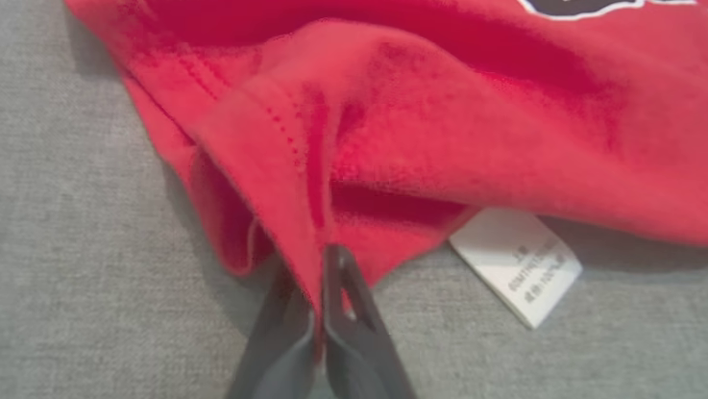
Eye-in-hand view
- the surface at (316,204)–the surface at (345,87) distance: 1.1 in
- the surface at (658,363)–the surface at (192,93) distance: 5.8 in
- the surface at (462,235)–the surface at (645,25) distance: 4.2 in
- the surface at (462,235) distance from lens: 5.2 in
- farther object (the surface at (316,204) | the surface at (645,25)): the surface at (645,25)
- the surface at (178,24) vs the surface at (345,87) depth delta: 0.9 in
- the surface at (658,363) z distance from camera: 4.9 in
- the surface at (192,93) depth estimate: 5.2 in
